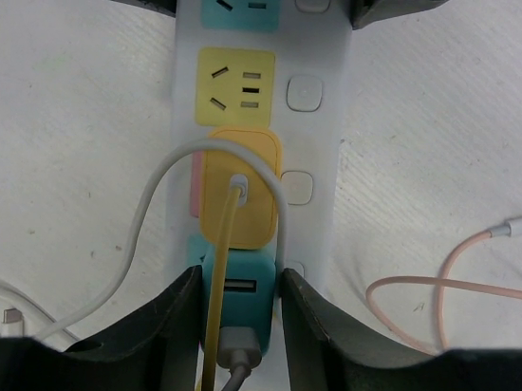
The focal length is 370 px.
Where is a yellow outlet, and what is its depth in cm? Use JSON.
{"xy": [234, 80], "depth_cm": 16.3}
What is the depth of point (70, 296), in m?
0.212
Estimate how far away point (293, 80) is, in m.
0.162
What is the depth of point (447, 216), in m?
0.198
